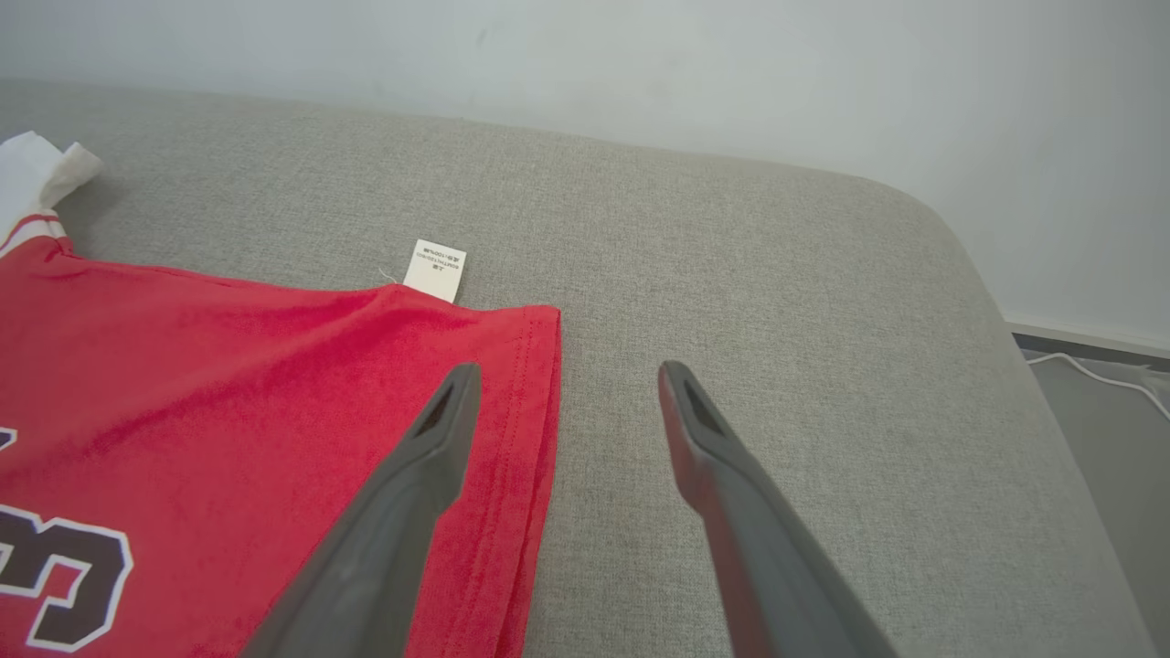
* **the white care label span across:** 1.0 in.
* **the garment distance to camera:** 7.2 in.
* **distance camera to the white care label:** 9.1 in.
